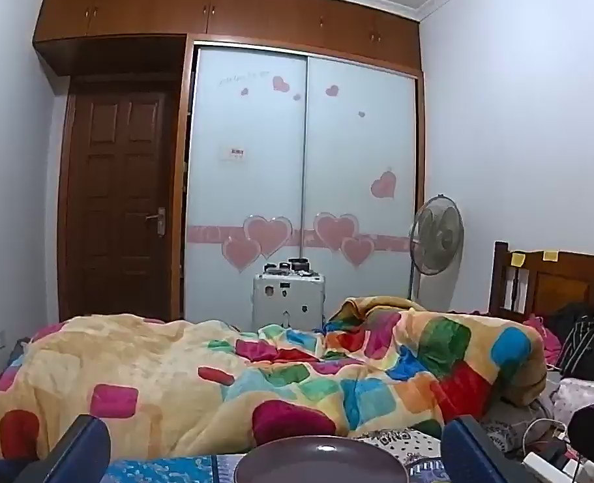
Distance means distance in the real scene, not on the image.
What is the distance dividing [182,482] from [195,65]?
2.34 m

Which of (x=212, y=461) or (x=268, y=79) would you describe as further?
(x=268, y=79)

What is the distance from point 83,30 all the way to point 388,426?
2.59 m

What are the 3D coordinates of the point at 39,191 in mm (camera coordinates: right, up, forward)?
(-1778, 418, 2379)

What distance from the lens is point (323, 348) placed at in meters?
1.26

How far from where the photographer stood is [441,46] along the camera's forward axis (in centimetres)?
233.8

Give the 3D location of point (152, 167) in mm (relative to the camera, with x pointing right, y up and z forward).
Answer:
(-1017, 557, 2719)

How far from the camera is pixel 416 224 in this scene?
1.99m

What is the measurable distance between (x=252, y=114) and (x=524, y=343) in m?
1.99

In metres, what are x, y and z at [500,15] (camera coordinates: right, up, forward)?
(1.112, 1.287, 1.749)

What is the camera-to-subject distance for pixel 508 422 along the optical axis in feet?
2.55

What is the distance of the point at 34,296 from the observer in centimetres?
228.0

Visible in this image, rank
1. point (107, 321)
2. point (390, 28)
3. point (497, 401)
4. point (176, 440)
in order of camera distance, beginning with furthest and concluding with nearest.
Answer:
point (390, 28)
point (107, 321)
point (497, 401)
point (176, 440)

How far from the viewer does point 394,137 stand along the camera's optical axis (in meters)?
2.53

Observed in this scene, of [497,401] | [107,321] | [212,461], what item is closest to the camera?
[212,461]

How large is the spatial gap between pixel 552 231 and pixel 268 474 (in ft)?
5.36

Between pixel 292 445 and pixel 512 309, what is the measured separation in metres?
1.61

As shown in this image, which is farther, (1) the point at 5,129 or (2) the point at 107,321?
(1) the point at 5,129

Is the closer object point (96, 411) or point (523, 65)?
point (96, 411)

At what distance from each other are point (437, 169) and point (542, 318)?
1.25 metres

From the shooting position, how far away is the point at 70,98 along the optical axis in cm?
254.9

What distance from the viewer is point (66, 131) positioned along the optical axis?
254.5 cm

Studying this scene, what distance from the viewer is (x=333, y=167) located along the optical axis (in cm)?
243.3
